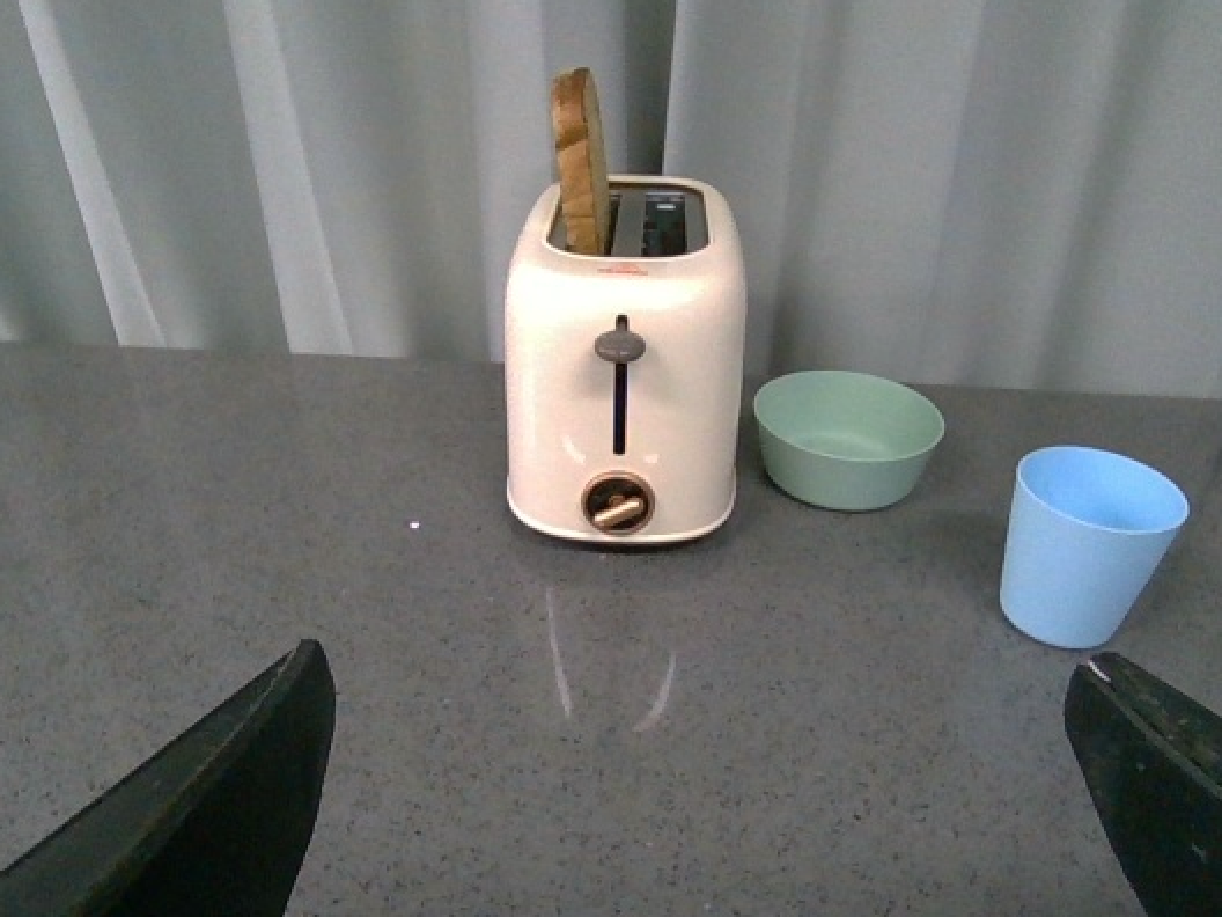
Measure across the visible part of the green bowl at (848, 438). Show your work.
Actual size: about 11.3 cm
Edges: (760, 441), (940, 441)
Size in the image = 940 - 760 = 180 px
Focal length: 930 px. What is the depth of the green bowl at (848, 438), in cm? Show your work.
Depth = focal length * actual size / size in the image = 930 * 11.3 / 180 = 58.4 cm
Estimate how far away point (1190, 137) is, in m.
0.630
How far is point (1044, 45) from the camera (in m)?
0.613
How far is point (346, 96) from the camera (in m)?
0.653
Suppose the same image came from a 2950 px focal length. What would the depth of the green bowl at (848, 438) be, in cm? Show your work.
Depth = focal length * actual size / size in the image = 2950 * 11.3 / 180 = 185.2 cm
